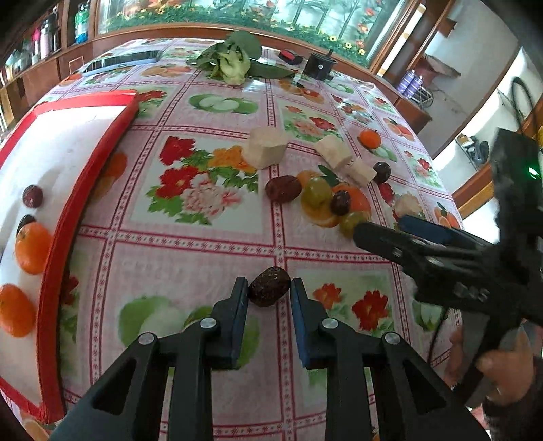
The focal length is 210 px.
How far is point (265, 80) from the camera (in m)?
0.29
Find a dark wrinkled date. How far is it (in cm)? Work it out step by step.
Location: (270, 285)
Edge pixels: (252, 301), (286, 272)
Size in the image = sqrt((286 - 252)^2 + (301 - 272)^2) = 45 px
Real size ≈ 2.7 cm
Depth = focal length * real size / size in the image = 210 * 2.7 / 45 = 12.6 cm
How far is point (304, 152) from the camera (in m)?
0.21
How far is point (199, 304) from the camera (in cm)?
11.5
